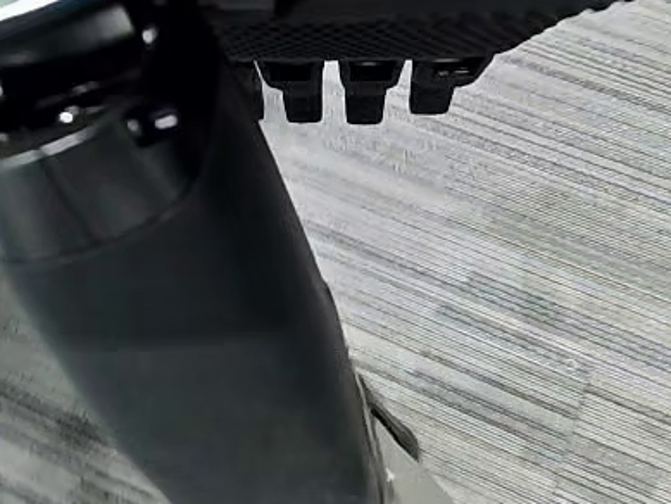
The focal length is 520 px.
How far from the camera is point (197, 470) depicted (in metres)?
0.076

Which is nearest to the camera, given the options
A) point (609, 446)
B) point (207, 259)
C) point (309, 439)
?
point (207, 259)

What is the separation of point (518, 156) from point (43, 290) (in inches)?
26.10

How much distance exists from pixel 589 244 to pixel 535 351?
0.475ft

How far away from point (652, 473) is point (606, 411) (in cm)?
7.7

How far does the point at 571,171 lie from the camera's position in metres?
0.643

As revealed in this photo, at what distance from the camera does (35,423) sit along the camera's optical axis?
0.630 meters

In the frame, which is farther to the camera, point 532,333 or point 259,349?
point 532,333

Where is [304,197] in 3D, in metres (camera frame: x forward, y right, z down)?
(0.663, -0.040, -0.071)

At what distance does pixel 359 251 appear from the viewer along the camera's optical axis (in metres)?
0.647

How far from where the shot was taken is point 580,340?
2.003ft

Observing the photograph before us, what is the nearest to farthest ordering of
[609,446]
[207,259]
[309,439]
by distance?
[207,259] < [309,439] < [609,446]

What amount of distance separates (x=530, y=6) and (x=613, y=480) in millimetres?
657

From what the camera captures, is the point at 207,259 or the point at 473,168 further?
the point at 473,168

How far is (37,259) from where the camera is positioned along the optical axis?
5.3cm

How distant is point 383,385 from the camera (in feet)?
2.036

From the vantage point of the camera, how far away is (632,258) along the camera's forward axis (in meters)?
0.620

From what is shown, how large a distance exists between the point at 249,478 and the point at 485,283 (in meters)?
0.583

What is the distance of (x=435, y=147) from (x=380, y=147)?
7.1 centimetres

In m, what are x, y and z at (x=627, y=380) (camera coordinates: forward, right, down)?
(0.600, 0.331, 0.144)

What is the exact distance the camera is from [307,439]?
0.080 m

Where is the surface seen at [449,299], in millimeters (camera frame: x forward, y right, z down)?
(629, 137, 56)

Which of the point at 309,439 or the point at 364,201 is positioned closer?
the point at 309,439
